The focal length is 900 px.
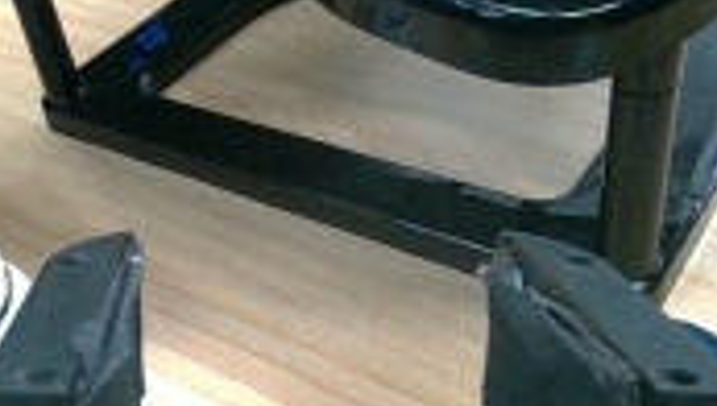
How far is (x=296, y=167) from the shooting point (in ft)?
1.095

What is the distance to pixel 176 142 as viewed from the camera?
356 mm

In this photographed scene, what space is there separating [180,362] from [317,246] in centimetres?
6.6

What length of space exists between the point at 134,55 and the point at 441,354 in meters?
0.218

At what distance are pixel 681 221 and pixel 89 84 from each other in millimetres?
249

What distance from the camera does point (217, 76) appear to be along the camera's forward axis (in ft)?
1.348

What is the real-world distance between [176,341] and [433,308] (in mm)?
83

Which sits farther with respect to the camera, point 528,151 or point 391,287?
point 528,151

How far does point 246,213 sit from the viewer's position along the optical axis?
1.094 feet

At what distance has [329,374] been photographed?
27.1 centimetres

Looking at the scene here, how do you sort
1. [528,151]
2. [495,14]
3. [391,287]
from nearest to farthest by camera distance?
[495,14] < [391,287] < [528,151]

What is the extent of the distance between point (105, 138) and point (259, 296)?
119 mm

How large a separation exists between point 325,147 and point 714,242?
0.135 m

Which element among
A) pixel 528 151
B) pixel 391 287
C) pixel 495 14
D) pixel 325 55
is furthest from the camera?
pixel 325 55

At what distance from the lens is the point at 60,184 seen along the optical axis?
362 millimetres

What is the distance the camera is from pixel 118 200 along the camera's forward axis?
34.8cm

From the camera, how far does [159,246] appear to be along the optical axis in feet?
1.066

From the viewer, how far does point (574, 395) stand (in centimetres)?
8.6

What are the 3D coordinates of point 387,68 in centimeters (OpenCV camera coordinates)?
(1.1, -5.8, 39.9)

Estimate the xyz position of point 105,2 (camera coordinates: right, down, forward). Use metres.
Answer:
(-0.139, -0.110, 0.486)

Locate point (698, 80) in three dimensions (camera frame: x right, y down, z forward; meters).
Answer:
(0.121, -0.043, 0.346)

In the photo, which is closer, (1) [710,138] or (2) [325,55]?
(1) [710,138]

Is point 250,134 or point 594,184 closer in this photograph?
point 594,184
